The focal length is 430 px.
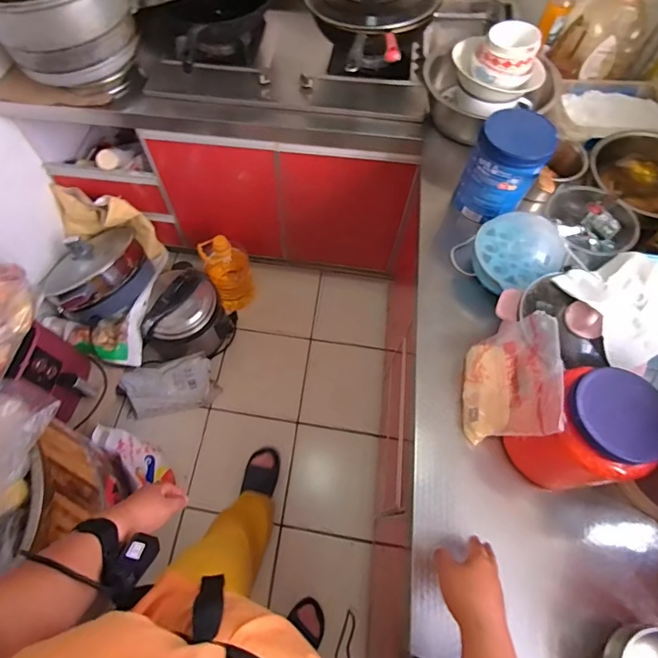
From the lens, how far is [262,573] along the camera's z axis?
3.911ft

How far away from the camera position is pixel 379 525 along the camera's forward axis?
45.96 inches

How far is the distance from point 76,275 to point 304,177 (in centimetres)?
85.5

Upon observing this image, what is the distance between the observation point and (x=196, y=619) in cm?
41.6

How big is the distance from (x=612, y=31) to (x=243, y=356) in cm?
128.0

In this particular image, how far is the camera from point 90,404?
121.0cm

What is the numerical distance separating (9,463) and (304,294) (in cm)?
102.8

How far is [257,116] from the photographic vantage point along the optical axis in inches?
46.24

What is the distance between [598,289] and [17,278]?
1.128m

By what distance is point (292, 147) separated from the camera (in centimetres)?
106.9

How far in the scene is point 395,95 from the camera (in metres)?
1.022

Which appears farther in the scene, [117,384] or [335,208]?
[335,208]

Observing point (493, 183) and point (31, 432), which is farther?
point (493, 183)

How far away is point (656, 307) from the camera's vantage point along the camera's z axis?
0.668 m

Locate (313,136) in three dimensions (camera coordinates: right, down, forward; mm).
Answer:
(-63, -720, 1538)

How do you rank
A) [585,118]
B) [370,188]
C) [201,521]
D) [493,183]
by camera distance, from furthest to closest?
[370,188]
[201,521]
[585,118]
[493,183]

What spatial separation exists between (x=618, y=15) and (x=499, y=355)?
0.763 m

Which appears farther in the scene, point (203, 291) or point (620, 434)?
point (203, 291)

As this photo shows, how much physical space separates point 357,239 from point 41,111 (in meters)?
1.084

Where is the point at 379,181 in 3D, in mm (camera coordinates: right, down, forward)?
(163, -503, 1424)

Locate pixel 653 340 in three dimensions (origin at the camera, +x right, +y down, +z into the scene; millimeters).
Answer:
(455, 10, 656)

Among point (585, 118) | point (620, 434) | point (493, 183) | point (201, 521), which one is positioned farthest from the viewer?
point (201, 521)

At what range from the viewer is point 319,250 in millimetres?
1580
